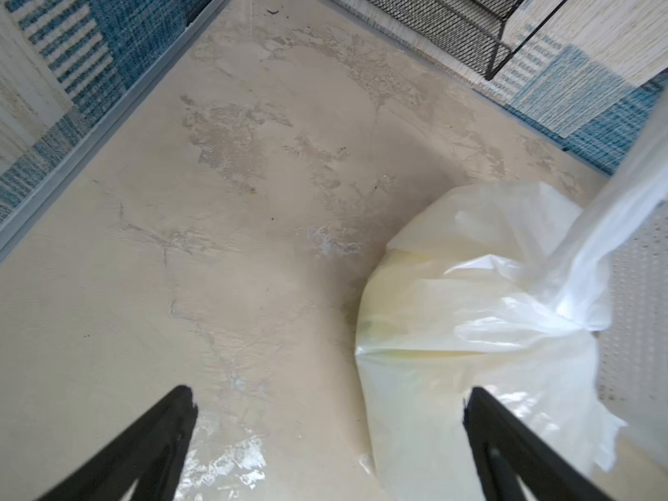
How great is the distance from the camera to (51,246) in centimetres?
26.0

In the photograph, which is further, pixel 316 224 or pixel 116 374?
pixel 316 224

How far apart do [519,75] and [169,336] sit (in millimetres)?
622

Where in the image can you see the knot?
(570, 310)

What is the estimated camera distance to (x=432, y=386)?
0.642 ft

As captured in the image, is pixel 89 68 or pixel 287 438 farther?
pixel 89 68

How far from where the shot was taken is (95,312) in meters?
0.255

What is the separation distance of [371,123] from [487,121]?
220 mm

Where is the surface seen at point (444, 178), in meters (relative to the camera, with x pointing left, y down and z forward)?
(-0.161, -0.100, 0.410)

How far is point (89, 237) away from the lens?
0.270 metres

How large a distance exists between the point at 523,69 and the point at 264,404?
0.598m

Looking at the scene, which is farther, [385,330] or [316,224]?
[316,224]

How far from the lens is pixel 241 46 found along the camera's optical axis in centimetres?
38.0

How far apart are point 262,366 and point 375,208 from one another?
219 millimetres

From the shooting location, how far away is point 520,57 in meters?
0.447

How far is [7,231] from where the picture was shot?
26.5cm

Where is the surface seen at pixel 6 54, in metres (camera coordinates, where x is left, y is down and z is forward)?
(0.280, -0.157, 0.233)

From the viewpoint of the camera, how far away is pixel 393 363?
0.211m
